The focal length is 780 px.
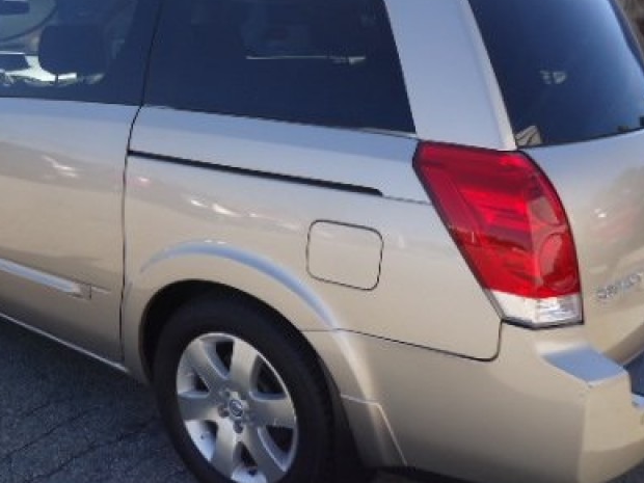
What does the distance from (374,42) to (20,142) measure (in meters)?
1.43

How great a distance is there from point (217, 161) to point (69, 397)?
1.48m

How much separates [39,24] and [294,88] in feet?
4.40

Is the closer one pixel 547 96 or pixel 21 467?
pixel 547 96

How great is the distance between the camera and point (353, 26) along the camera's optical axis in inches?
85.2

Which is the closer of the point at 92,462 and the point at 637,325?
the point at 637,325

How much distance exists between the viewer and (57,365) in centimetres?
347

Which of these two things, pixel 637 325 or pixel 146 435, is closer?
pixel 637 325

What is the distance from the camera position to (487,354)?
6.42 ft

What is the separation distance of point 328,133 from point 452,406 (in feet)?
2.56

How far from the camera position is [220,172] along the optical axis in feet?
7.47

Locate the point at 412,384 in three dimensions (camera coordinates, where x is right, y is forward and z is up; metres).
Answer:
(0.23, 2.08, -0.37)

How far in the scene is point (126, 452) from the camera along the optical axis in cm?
286

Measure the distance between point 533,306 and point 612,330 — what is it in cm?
30

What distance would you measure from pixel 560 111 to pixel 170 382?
1490 millimetres

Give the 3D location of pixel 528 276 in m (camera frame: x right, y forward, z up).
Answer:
(0.49, 1.91, -0.08)

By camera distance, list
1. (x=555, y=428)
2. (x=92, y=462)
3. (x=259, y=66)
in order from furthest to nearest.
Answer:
(x=92, y=462)
(x=259, y=66)
(x=555, y=428)

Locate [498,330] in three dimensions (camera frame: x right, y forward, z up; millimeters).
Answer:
(422, 1936, -213)

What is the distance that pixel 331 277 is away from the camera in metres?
2.09

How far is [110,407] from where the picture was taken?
3.16 meters

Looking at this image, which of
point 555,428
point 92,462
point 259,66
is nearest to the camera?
point 555,428

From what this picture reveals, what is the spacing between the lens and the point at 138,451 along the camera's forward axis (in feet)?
9.42

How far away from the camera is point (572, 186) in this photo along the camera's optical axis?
1969 mm
